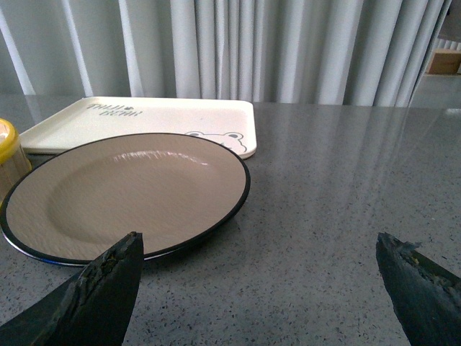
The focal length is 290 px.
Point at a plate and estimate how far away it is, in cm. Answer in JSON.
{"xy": [168, 187], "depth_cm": 32.3}
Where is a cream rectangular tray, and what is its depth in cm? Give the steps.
Pixel: (223, 122)
Edge pixels: (38, 124), (254, 129)
Apparent span = √((254 - 38)² + (129 - 124)²) = 216 px
Real span ≈ 39.2 cm
Distance from the camera = focal length · real span / apparent span = 290 · 39.2 / 216 = 52.6 cm
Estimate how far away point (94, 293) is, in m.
0.070
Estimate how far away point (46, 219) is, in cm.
24.4
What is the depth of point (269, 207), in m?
0.334
